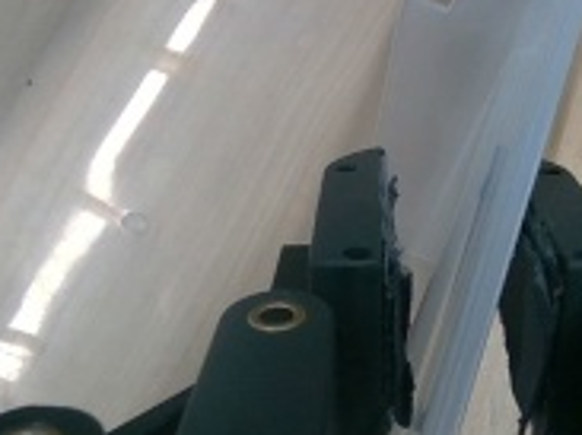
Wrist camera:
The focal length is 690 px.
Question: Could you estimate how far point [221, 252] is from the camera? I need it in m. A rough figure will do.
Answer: 0.18 metres

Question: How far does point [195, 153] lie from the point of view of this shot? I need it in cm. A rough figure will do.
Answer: 19 centimetres

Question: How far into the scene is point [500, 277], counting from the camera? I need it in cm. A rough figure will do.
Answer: 8 centimetres

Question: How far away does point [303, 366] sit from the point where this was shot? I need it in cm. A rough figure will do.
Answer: 7 centimetres

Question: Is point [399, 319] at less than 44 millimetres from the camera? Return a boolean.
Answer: false

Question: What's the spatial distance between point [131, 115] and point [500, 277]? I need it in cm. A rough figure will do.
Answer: 14 centimetres

